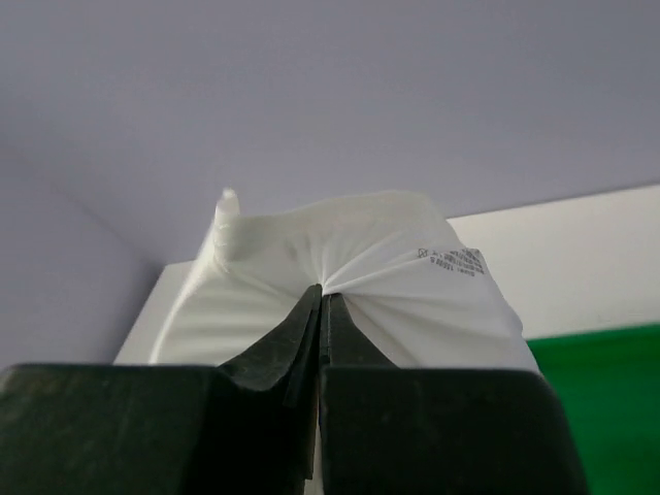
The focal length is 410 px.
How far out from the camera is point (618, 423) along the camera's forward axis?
1.338 ft

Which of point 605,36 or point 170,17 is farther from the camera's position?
point 170,17

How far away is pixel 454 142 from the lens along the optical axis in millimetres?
575

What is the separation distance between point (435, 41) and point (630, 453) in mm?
478

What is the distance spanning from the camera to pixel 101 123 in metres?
0.655

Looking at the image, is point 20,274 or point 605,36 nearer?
point 605,36

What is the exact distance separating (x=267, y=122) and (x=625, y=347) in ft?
1.748

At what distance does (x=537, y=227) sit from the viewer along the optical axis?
23.22 inches

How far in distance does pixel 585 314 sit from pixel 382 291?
0.438 meters

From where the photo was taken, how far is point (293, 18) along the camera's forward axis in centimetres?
47.6

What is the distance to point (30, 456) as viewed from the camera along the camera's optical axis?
0.030 m

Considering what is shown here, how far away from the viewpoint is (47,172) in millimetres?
778

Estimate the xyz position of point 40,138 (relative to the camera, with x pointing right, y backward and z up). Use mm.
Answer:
(-525, -708, 188)

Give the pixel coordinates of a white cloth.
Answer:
(397, 268)

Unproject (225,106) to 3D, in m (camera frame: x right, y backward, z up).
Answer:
(-0.165, -0.592, 0.203)

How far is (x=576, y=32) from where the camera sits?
43.8 cm

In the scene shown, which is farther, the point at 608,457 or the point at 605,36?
the point at 605,36

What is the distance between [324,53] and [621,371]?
0.500 meters
